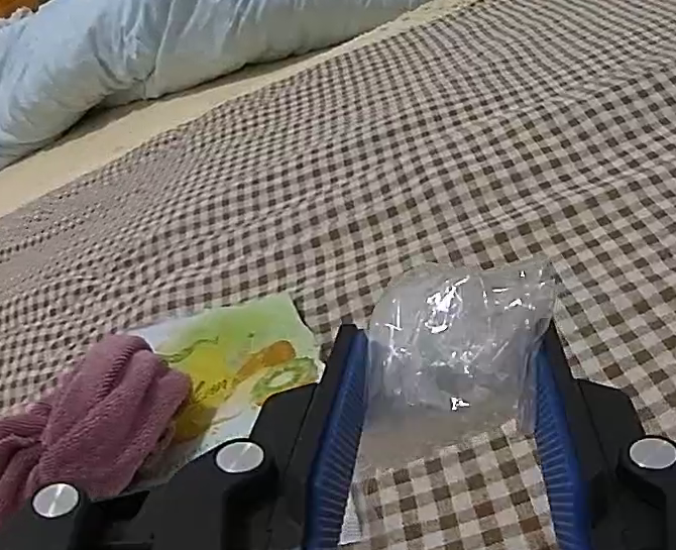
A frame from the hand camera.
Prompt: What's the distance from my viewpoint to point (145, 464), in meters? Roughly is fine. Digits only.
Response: 0.26

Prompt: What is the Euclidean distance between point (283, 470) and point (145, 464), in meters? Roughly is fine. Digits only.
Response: 0.20

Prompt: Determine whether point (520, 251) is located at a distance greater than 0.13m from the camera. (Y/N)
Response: Y

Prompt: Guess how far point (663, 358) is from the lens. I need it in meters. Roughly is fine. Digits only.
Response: 0.21

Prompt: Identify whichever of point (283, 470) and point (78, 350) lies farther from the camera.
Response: point (78, 350)

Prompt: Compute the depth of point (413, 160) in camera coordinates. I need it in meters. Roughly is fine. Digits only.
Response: 0.42

